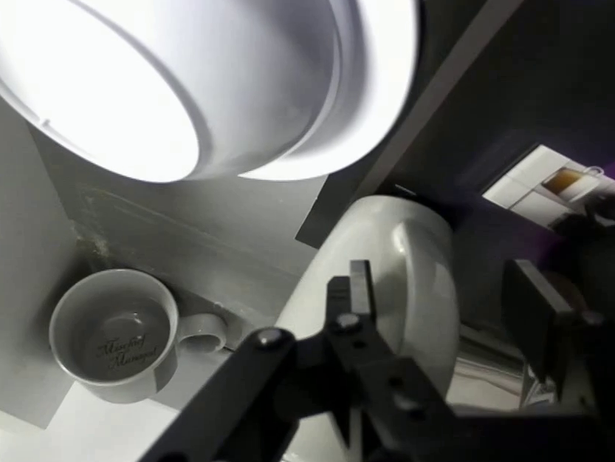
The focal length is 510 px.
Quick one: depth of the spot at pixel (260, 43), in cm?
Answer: about 13 centimeters
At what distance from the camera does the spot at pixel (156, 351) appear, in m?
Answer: about 0.47 meters
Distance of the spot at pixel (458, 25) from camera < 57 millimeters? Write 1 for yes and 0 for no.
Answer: 0
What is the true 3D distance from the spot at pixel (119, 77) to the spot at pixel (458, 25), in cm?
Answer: about 9 centimeters
